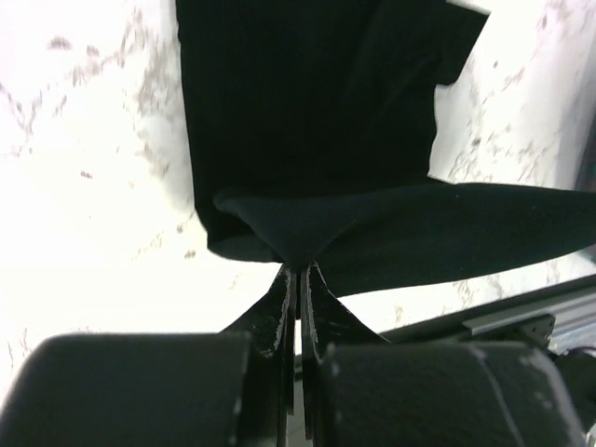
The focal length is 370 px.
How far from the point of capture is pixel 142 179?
295 millimetres

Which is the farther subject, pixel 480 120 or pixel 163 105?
pixel 480 120

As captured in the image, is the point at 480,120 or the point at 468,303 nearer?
the point at 480,120

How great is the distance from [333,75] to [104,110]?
193mm

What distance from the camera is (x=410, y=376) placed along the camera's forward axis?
3.2cm

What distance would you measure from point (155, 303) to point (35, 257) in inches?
3.93

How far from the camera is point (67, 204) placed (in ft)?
0.918

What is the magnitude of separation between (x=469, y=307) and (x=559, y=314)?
0.216 meters

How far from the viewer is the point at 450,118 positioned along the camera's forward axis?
1.302 ft

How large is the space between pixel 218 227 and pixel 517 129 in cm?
37.5

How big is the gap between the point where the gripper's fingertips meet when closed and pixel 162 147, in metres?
0.200

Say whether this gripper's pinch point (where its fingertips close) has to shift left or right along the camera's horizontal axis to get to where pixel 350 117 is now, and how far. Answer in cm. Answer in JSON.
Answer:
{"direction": "right", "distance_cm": 4.8}

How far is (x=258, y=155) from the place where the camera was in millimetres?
326

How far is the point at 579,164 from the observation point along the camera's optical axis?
505 mm

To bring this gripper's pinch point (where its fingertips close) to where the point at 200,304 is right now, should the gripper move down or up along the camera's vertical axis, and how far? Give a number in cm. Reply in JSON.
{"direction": "down", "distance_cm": 5.7}

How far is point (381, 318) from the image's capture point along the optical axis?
0.446 metres

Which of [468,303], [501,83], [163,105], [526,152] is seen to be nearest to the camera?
[163,105]

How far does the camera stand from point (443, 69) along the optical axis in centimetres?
37.2

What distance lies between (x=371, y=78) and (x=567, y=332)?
0.585 metres

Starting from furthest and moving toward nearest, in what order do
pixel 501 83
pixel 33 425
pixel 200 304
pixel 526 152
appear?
pixel 526 152 → pixel 501 83 → pixel 200 304 → pixel 33 425

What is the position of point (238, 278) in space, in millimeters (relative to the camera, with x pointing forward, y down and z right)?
(356, 52, -63)

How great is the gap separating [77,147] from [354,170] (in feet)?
0.781

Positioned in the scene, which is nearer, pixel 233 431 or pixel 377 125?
pixel 233 431

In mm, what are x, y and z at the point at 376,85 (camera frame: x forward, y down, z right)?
(353, -136, 71)

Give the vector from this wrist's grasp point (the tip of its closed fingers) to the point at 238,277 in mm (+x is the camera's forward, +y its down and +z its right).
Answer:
(206, 32, -61)

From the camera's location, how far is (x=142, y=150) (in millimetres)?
289

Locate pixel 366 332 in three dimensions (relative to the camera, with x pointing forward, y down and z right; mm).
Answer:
(81, 24, 14)
